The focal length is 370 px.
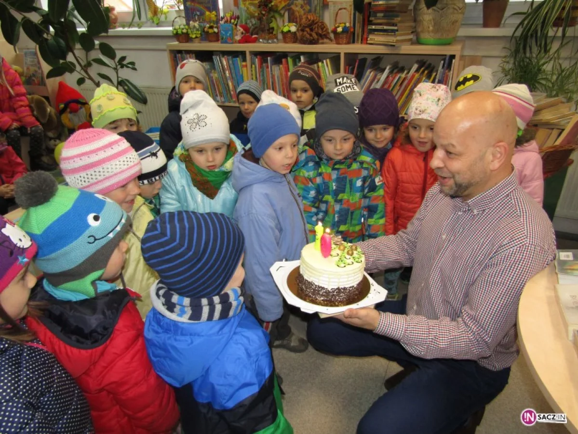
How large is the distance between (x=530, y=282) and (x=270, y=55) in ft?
11.4

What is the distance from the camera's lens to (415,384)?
61.8 inches

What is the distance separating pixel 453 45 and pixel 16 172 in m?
4.19

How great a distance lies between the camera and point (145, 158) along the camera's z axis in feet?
7.12

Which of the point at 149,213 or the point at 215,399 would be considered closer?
the point at 215,399

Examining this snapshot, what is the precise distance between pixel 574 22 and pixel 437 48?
3.36ft

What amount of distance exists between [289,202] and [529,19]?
96.8 inches

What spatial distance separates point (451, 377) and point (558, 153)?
74.6 inches

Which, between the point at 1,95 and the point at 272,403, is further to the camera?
the point at 1,95

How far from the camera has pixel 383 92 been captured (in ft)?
8.22

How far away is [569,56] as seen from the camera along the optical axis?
3087mm

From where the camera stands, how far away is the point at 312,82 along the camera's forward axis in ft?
10.2

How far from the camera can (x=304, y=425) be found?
6.56ft

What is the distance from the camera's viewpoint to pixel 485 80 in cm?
259

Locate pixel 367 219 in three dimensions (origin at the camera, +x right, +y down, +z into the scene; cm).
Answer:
(53, 2, 251)

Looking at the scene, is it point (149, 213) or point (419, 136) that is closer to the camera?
point (149, 213)

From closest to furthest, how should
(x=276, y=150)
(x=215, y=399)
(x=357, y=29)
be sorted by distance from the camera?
(x=215, y=399), (x=276, y=150), (x=357, y=29)

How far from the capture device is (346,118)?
222cm

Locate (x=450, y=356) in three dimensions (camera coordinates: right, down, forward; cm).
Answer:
(63, 54, 143)

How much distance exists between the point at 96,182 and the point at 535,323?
73.0 inches

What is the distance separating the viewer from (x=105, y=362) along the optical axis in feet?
4.10

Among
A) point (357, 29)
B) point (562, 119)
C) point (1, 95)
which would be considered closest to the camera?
point (562, 119)

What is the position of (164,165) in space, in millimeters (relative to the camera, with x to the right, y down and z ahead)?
(-765, -313, 2268)
